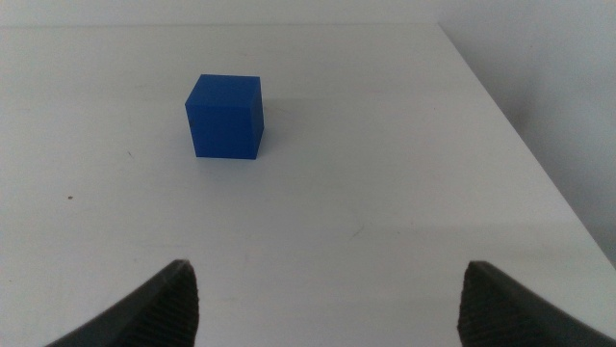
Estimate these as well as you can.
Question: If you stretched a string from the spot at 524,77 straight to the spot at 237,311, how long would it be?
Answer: 581 millimeters

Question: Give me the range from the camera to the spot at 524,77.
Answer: 646 millimeters

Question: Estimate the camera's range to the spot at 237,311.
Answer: 255 millimeters

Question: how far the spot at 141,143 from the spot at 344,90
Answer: 211 millimeters

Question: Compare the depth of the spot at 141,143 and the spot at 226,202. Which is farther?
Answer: the spot at 141,143

